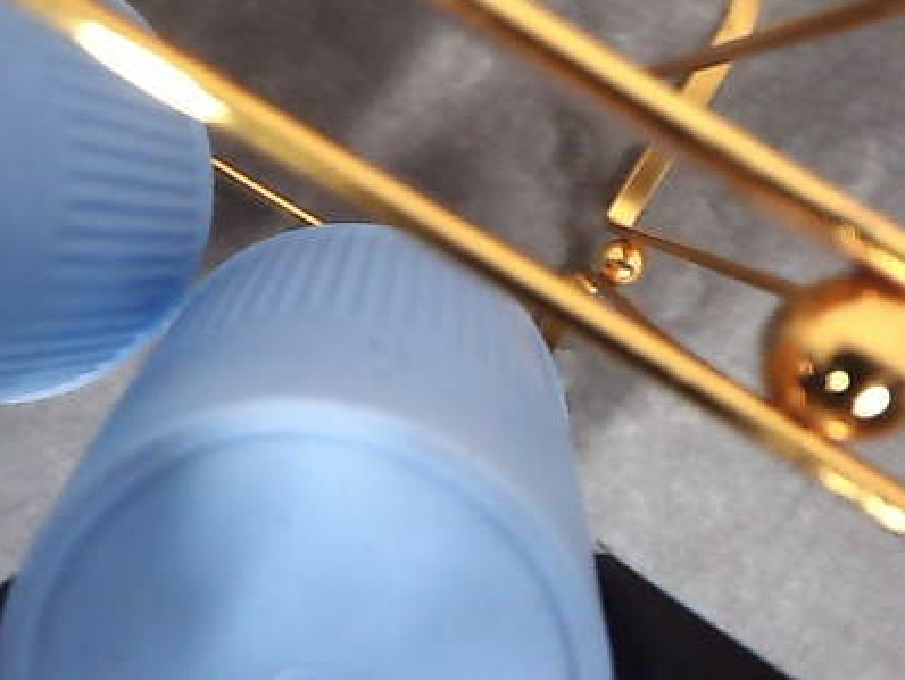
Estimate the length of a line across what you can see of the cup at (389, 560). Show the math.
Physical size ≈ 5.0 cm
Edges: (26, 560), (592, 560)
Size in the image = 592 - 26 = 566 px
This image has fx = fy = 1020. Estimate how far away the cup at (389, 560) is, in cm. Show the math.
Depth = focal length · physical size / size in the image = 1020 · 5.0 / 566 = 9.0 cm
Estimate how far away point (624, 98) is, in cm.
20.8
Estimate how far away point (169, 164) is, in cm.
15.8
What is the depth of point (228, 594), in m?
0.090
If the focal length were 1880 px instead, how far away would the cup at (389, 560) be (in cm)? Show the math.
Depth = focal length · physical size / size in the image = 1880 · 5.0 / 566 = 16.6 cm
